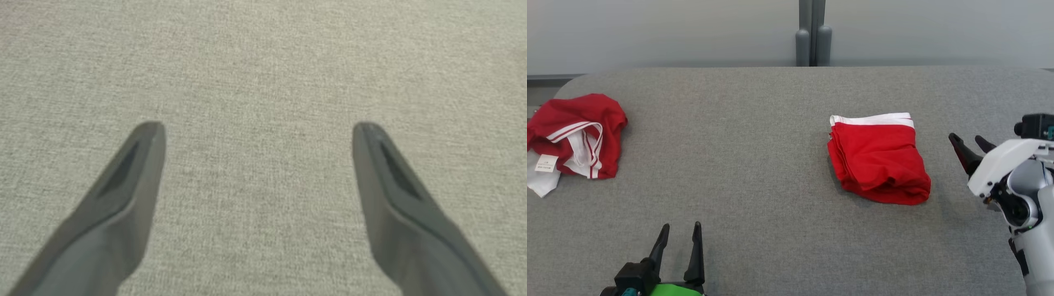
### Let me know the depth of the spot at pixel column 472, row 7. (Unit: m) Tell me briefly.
The spot at pixel column 472, row 7 sits 0.386 m from the camera.

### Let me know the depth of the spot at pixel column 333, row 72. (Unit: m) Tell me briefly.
The spot at pixel column 333, row 72 sits 0.273 m from the camera.

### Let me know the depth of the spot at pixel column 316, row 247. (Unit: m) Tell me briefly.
The spot at pixel column 316, row 247 sits 0.192 m from the camera.

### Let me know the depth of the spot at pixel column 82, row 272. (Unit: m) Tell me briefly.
The spot at pixel column 82, row 272 sits 0.071 m from the camera.

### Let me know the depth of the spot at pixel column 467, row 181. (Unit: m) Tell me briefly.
The spot at pixel column 467, row 181 sits 0.228 m from the camera.

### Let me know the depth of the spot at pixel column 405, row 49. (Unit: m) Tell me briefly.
The spot at pixel column 405, row 49 sits 0.304 m from the camera.

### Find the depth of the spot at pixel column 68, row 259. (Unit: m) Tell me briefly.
The spot at pixel column 68, row 259 is at a depth of 0.071 m.

